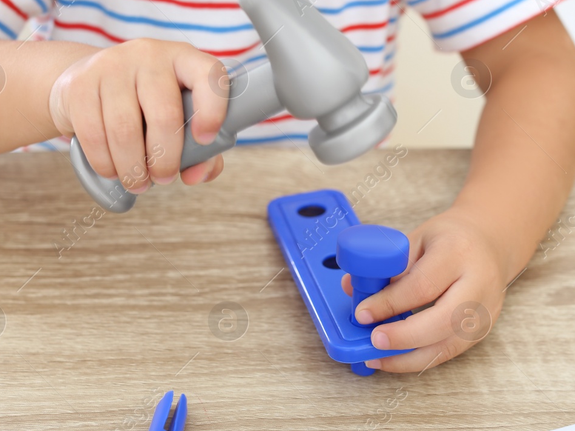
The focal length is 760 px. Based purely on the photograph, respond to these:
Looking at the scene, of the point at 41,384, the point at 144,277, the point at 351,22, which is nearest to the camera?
the point at 41,384

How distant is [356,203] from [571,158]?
20cm

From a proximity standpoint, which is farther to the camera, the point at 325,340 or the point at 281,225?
the point at 281,225

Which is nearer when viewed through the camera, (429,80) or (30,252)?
(30,252)

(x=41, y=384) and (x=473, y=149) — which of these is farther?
(x=473, y=149)

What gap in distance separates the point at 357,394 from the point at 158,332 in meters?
0.14

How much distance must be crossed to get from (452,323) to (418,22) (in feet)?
2.38

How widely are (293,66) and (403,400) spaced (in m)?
0.22

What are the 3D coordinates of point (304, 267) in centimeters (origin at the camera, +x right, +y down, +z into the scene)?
(1, 4, 55)

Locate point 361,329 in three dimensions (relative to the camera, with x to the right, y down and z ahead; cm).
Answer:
(5, 7, 49)

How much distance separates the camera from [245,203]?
25.8 inches

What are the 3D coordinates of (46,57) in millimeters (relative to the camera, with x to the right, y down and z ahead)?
(-175, -115, 571)

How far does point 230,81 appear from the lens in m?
0.46

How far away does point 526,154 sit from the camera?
652 mm

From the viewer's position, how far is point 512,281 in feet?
1.88

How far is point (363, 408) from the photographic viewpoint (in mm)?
462

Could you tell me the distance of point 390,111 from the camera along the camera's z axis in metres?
0.43

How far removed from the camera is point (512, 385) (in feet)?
1.56

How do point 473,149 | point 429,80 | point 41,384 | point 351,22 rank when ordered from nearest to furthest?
point 41,384 → point 473,149 → point 351,22 → point 429,80

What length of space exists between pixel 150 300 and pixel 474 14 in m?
0.45

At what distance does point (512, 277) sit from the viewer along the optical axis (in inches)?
22.5

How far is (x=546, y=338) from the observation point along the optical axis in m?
0.51

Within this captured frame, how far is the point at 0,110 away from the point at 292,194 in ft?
0.78
